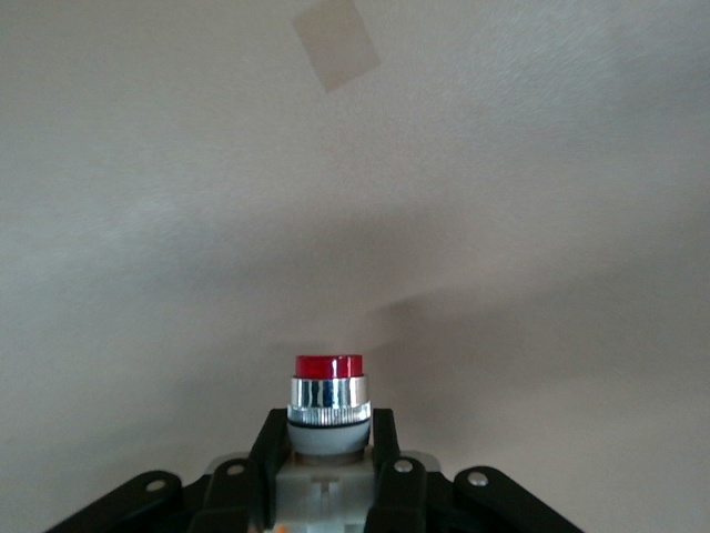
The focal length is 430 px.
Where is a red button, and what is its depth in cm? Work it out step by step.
Location: (312, 366)
Edge pixels: (296, 367), (362, 366)
Size in pixels = sqrt((362 - 296)**2 + (367 - 366)**2) = 66 px
Real size ~ 2.3 cm
Depth = focal length * real size / size in pixels = 430 * 2.3 / 66 = 15.0 cm
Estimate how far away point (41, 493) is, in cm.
22.8
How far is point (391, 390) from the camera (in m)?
0.192
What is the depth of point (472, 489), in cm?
10.5
